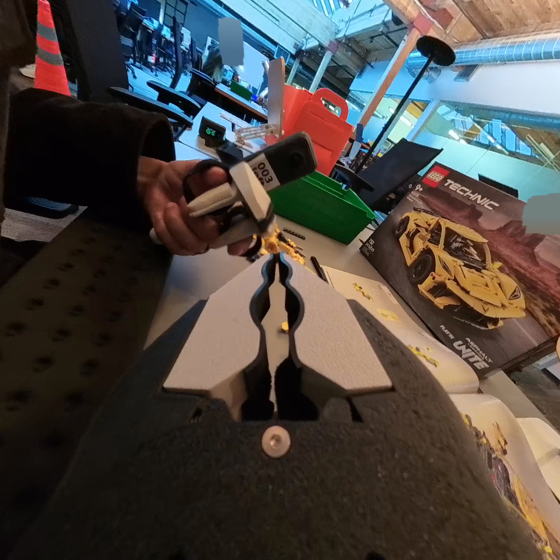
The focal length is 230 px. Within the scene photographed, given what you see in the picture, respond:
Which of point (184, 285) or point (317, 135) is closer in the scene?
point (184, 285)

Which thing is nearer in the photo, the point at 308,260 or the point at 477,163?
the point at 308,260

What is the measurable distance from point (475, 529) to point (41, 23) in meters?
2.507

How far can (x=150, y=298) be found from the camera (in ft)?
0.713

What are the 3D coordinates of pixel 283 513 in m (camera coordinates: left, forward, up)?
(-0.001, 0.041, -0.040)

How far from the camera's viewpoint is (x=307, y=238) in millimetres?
553

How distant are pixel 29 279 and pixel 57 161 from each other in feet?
0.490

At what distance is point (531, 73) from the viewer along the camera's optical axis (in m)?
3.361

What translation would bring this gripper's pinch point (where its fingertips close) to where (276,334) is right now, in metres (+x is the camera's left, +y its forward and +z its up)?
(0.003, 0.126, -0.080)

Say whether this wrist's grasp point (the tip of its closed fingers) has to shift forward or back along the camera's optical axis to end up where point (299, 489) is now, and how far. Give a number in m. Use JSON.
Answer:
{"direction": "back", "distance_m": 0.109}

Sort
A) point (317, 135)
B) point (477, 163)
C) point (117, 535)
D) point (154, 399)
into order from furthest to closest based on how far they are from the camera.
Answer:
point (477, 163), point (317, 135), point (154, 399), point (117, 535)

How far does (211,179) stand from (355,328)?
0.576 feet

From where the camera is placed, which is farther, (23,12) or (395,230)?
(395,230)

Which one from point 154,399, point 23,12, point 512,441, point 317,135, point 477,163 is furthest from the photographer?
point 477,163

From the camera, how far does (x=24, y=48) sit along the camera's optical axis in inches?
6.47

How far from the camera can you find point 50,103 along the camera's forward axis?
0.240m

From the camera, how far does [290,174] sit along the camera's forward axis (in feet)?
0.906

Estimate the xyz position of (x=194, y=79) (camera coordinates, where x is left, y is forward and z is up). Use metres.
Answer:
(0.948, 2.612, 2.232)

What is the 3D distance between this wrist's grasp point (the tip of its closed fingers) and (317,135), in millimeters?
1025

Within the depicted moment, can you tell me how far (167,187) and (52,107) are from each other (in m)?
0.134

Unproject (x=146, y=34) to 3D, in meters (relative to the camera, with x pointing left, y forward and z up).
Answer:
(2.316, 4.078, 4.256)

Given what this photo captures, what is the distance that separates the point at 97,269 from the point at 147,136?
0.597ft

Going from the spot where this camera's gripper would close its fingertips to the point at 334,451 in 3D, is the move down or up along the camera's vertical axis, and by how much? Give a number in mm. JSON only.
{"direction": "down", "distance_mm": 50}

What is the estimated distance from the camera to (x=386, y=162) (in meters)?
1.442

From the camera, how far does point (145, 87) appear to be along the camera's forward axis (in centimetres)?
351.6

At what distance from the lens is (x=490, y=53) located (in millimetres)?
3226

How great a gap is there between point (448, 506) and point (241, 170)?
187 millimetres
